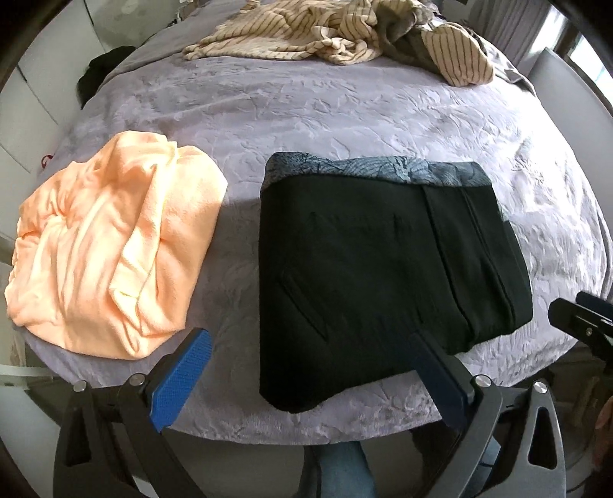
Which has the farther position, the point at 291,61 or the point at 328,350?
the point at 291,61

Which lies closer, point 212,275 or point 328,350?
point 328,350

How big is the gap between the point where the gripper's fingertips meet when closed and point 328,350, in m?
0.034

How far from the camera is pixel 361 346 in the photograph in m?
0.153

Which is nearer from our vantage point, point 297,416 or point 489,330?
point 489,330

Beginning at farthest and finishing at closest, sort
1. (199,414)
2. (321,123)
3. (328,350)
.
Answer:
(321,123) → (199,414) → (328,350)

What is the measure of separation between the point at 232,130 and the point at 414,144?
0.860 ft

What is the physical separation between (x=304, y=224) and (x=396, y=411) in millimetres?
194

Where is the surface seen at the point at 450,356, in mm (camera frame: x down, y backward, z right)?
(39, -80, 59)

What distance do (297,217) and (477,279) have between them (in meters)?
0.168

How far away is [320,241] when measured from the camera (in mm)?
172

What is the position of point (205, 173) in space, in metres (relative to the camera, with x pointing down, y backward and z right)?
(-0.104, -0.247, -0.120)

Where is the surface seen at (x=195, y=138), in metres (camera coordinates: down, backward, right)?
(-0.179, -0.283, -0.164)

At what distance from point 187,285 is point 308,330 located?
5.07 inches

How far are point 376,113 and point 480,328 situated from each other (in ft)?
1.055

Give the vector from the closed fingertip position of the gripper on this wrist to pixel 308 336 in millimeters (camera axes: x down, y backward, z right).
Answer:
(15, -21, 1)

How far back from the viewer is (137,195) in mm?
228

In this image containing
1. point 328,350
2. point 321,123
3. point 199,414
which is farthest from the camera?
point 321,123

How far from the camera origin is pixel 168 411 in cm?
6.4

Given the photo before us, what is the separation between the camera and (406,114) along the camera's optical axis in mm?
306

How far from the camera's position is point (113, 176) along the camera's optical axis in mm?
239

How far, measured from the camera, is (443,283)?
6.92 inches

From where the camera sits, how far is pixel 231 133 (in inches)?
11.17

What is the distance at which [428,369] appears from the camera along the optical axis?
8.5 centimetres

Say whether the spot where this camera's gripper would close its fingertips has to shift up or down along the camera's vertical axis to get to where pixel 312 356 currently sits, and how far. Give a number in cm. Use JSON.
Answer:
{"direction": "down", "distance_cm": 2.8}

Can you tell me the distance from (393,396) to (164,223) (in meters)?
0.294

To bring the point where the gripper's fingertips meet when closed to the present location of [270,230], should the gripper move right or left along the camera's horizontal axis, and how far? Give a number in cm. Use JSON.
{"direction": "left", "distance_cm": 2.8}
